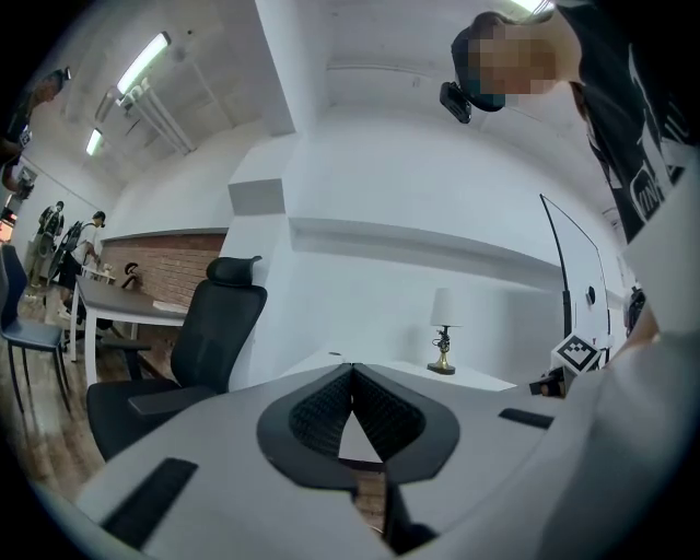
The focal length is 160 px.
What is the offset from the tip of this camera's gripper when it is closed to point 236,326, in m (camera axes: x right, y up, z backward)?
(-0.470, -0.140, -0.474)

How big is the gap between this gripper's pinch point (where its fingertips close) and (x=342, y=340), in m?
0.848

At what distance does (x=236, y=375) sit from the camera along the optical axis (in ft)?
2.256

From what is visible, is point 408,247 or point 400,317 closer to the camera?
point 400,317

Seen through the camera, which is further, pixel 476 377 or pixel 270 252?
pixel 270 252

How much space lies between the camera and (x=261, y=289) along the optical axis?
0.657 meters

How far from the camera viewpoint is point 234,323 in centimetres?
59.2

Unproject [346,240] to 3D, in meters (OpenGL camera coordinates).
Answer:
(-0.025, 0.255, -1.051)

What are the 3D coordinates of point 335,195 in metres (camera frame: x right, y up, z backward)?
(-0.092, 0.525, -0.960)

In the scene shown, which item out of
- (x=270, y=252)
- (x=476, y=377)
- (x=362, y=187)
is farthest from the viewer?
(x=362, y=187)

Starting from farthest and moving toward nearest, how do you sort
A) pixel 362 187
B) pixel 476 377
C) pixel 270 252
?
pixel 362 187, pixel 270 252, pixel 476 377

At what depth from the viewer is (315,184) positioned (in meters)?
0.996

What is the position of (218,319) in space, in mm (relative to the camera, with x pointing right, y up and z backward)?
(-585, -181, -608)

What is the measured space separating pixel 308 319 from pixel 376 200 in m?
0.820

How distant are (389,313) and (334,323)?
0.326m

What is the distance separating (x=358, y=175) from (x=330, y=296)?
816mm

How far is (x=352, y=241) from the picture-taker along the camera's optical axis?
1.046 m

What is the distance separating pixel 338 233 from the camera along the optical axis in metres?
1.059

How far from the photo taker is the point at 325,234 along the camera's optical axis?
1071mm

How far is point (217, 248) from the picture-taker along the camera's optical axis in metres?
1.150

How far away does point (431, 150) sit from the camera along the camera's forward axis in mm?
1048

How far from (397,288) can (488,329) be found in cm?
66.8

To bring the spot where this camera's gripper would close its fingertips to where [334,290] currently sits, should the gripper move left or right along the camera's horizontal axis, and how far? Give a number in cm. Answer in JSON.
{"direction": "left", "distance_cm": 10.3}

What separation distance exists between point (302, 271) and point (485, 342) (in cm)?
125.0

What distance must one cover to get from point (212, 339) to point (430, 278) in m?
1.182

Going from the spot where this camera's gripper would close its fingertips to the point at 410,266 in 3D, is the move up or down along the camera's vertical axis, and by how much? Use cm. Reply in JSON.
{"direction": "up", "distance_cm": 13.4}
